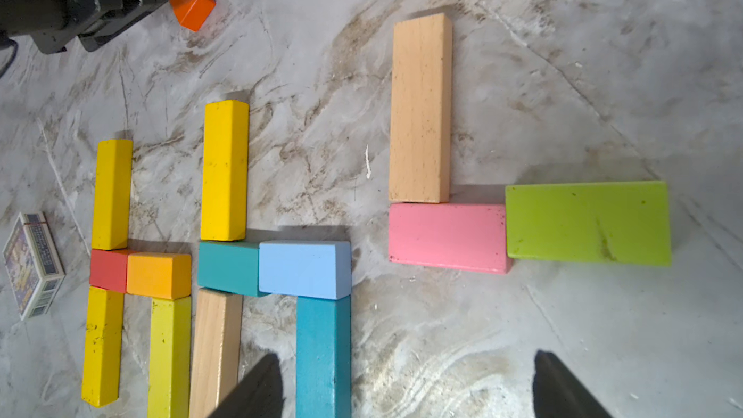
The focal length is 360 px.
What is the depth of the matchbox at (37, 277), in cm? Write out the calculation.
Actual size ≈ 9.6 cm
Edge pixels: (18, 219), (48, 310)
Size in the image = √((48 − 18)² + (310 − 219)²) = 96 px
Depth = focal length × actual size / size in the image = 360 × 9.6 / 96 = 36.0 cm
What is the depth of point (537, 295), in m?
0.166
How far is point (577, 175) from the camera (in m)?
0.162
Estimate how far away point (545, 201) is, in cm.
15.3
